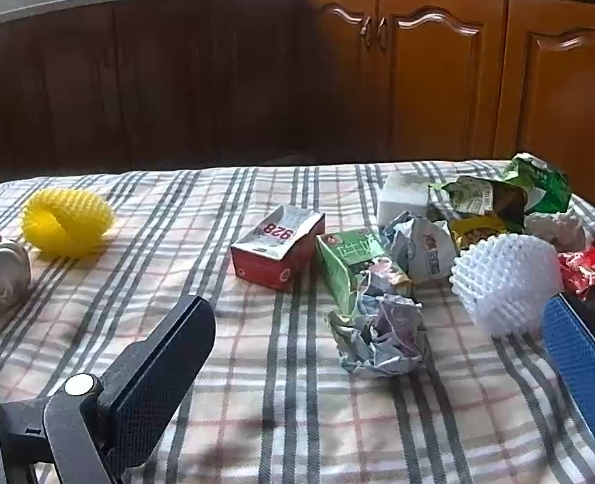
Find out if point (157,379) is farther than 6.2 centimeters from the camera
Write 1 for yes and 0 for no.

1

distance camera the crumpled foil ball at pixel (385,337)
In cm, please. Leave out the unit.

24.6

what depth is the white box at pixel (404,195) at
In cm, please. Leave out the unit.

40.8

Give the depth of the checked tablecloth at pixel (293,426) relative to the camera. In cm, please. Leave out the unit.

23.1

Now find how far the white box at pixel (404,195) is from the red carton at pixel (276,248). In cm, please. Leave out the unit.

14.7

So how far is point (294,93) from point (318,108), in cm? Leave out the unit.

14.4

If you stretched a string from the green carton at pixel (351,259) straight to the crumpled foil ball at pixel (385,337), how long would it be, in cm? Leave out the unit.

9.5

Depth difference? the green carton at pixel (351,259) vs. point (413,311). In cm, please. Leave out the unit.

8.6

